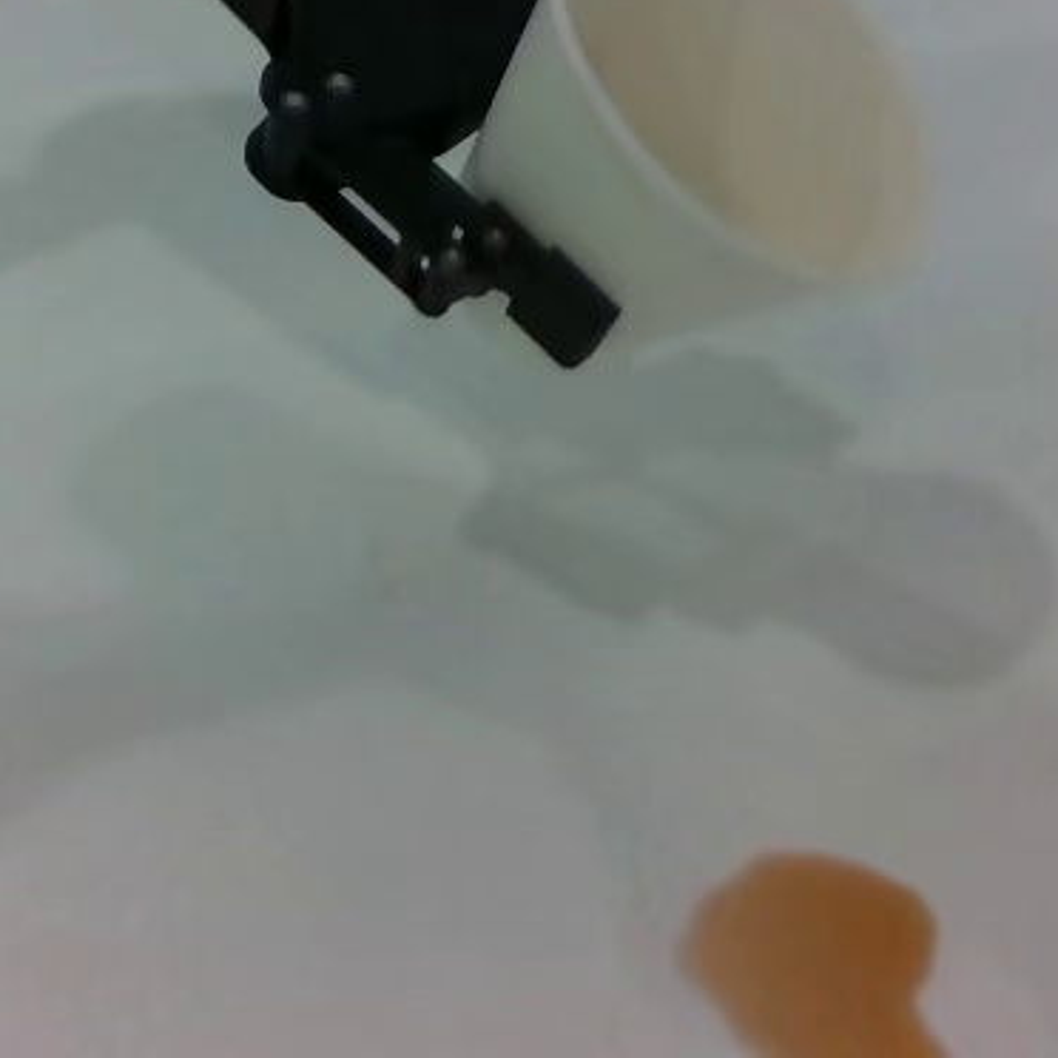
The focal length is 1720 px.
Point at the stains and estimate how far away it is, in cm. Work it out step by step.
Pixel: (820, 945)
Edges: (681, 955), (934, 955)
Span in the image = 934 - 681 = 253 px
True span ≈ 4.7 cm
Distance = focal length × true span / span in the image = 1720 × 4.7 / 253 = 32.0 cm
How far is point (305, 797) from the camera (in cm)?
37.0
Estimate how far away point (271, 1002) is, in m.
0.333
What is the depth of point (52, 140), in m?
0.603
